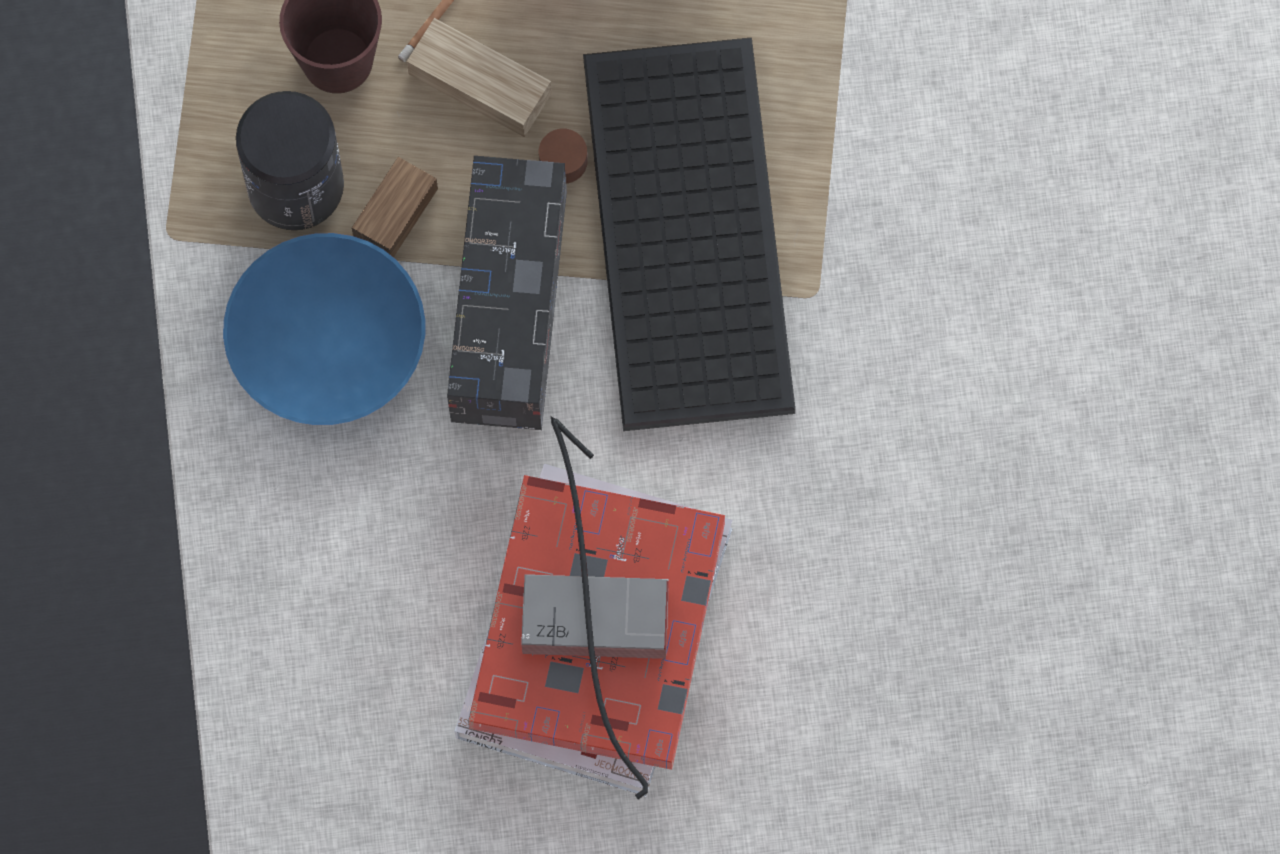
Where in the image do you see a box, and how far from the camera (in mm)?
(565,682), 3828 mm

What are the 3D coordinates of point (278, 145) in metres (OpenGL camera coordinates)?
(-0.268, 0.209, -3.886)

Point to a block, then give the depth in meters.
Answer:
[395, 206], 3.962 meters

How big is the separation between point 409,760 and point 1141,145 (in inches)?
28.82

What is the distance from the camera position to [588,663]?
3.832 meters

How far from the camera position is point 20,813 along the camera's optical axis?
4.673 m

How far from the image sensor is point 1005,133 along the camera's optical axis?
13.128 ft

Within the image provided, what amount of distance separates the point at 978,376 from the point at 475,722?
469mm

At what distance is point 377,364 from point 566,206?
0.190m

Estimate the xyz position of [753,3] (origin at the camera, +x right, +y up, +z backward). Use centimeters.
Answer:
(8.7, 32.6, -403.4)

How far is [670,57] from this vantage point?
4007 millimetres

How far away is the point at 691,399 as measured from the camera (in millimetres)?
3921

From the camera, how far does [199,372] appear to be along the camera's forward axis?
155.53 inches

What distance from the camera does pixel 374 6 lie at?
3.953 meters

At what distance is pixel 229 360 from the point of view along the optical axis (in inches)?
154.32

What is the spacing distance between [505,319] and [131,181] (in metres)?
1.041
